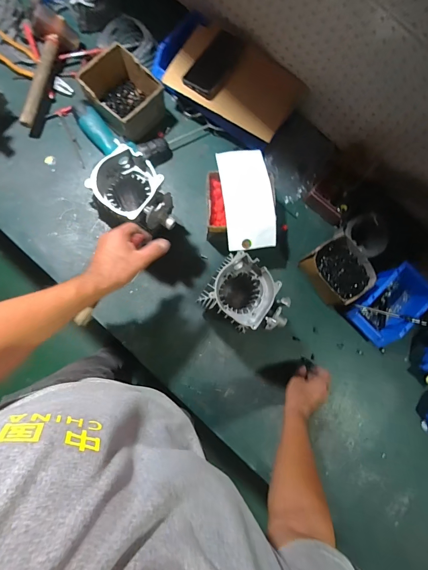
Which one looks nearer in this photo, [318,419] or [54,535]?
[54,535]

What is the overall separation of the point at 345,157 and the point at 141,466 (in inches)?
30.86

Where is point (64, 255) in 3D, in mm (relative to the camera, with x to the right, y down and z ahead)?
(-356, -71, 737)

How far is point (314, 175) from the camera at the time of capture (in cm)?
79.2

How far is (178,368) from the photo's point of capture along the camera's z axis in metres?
0.73

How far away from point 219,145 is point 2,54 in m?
0.59

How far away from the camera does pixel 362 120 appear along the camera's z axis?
2.382 ft

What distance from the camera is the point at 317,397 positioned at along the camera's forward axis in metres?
0.66

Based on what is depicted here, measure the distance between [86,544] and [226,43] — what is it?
0.93 meters

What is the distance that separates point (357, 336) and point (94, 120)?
2.710 feet

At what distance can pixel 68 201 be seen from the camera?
0.74 meters

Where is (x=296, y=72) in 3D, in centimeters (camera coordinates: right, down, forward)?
(20.1, -52.2, 75.9)

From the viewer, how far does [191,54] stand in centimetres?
72.9

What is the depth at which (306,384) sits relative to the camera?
660 mm

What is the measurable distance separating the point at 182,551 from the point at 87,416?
13.1cm

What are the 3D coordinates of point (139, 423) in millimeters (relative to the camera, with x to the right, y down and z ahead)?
(-82, 152, 341)

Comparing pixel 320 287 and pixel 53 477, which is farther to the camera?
pixel 320 287

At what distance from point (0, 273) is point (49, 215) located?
0.90 m

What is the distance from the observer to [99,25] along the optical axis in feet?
2.59

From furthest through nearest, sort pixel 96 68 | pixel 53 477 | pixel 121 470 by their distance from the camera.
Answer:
pixel 96 68, pixel 121 470, pixel 53 477

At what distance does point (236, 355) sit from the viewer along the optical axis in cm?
74.7

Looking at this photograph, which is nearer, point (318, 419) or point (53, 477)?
point (53, 477)

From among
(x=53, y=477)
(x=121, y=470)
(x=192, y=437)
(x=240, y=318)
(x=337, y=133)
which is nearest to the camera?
(x=53, y=477)
